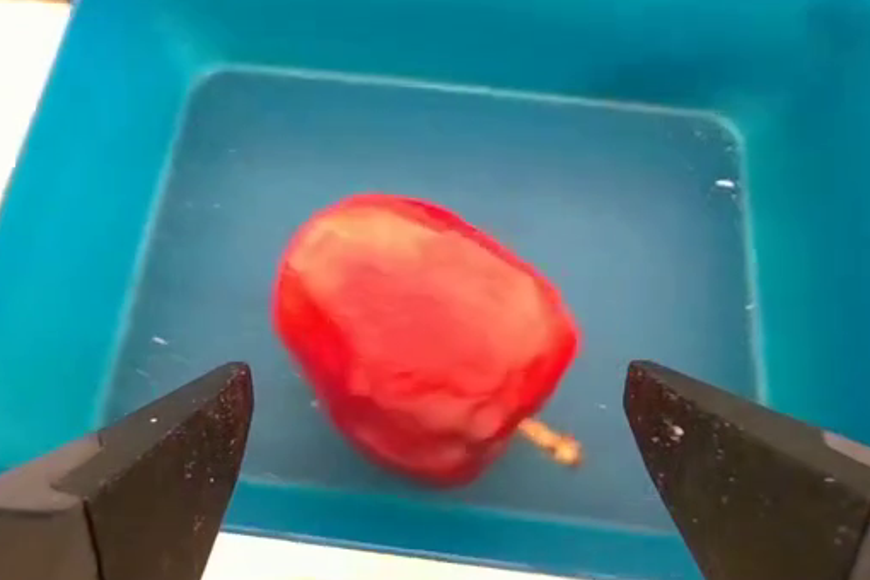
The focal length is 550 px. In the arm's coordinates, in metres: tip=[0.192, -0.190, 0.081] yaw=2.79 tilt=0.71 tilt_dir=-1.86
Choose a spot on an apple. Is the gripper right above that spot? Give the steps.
Apple: pixel (423, 336)
Where the gripper would land: (444, 402)
Error right in the image ≈ -0.005 m
Error up in the image ≈ 0.016 m
Image right, in the arm's axes = (cos(yaw), sin(yaw)) = (cos(2.79), sin(2.79)) = (-0.939, 0.344)
Image up, in the arm's axes = (-sin(yaw), cos(yaw)) = (-0.344, -0.939)
Move = error right × image right + error up × image up = -0.005 × (-0.939, 0.344) + 0.016 × (-0.344, -0.939) = (-0.001, -0.017) m
New position = tip + move = (0.192, -0.190) + (-0.001, -0.017) = (0.191, -0.207) m
Distance to move = √((-0.001)² + (-0.017)²) = 0.017 m
Lined up (within 0.02 m)? 0.017 < 0.02, so yes
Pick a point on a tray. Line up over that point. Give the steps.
Tray: pixel (110, 200)
Where the gripper would land: (444, 402)
Error right in the image ≈ -0.124 m
Error up in the image ≈ 0.082 m
Image right, in the arm's axes = (cos(yaw), sin(yaw)) = (cos(2.79), sin(2.79)) = (-0.939, 0.344)
Image up, in the arm's axes = (-sin(yaw), cos(yaw)) = (-0.344, -0.939)
Move = error right × image right + error up × image up = -0.124 × (-0.939, 0.344) + 0.082 × (-0.344, -0.939) = (0.088, -0.120) m
New position = tip + move = (0.192, -0.190) + (0.088, -0.120) = (0.280, -0.310) m
Distance to move = √(0.088² + (-0.120)²) = 0.149 m
Lined up before moving (within 0.02 m)? 0.149 ≥ 0.02, so no
